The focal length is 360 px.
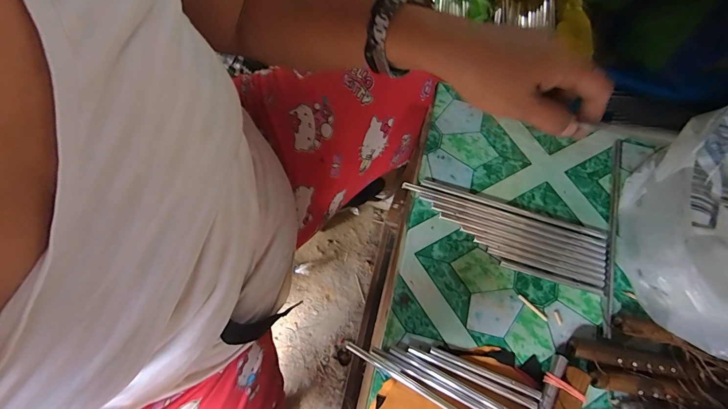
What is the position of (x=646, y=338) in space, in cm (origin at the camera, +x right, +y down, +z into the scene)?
(24.9, 11.8, 31.7)

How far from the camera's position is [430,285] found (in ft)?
1.091

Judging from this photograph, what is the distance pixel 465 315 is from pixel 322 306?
62.5cm

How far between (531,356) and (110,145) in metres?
0.351

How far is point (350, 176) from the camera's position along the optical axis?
1.525 ft

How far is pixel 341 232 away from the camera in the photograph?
3.133ft

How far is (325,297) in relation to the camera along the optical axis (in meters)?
0.905

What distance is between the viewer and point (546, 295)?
0.336 metres

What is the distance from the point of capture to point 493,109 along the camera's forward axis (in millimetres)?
259

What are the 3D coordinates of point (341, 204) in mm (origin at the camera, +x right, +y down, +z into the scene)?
(-32, 0, 502)

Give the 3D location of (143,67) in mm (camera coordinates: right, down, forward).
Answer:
(-117, -73, 190)

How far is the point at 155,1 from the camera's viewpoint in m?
0.197

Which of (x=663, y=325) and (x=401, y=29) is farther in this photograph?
(x=663, y=325)

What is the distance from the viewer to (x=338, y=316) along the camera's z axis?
2.940 ft

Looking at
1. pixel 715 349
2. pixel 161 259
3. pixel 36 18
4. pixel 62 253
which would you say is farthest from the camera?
pixel 715 349

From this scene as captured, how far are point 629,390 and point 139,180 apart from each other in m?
0.395

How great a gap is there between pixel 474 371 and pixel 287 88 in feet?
1.181

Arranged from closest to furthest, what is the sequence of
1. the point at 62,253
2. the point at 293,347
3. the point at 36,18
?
the point at 36,18 → the point at 62,253 → the point at 293,347

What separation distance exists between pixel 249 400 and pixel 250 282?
16.1 centimetres

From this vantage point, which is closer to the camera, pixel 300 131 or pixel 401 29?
pixel 401 29

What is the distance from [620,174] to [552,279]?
14.2 centimetres

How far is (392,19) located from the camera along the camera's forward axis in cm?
26.2

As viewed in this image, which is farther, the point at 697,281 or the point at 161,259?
the point at 697,281
